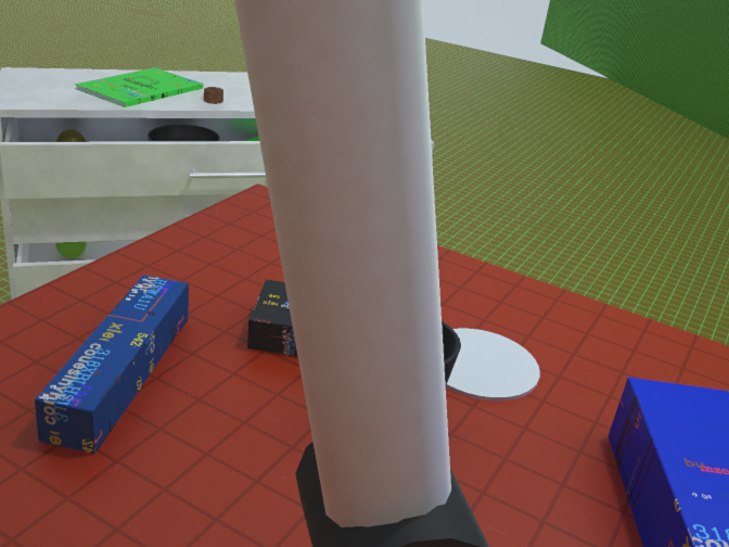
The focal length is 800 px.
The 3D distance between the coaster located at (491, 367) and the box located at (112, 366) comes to 32.3 centimetres.
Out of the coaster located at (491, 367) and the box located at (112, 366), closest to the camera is the box.
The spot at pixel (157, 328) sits 64.2 centimetres from the camera.
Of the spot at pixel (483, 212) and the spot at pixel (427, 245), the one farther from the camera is the spot at pixel (483, 212).
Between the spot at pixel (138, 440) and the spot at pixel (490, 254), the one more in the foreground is the spot at pixel (138, 440).
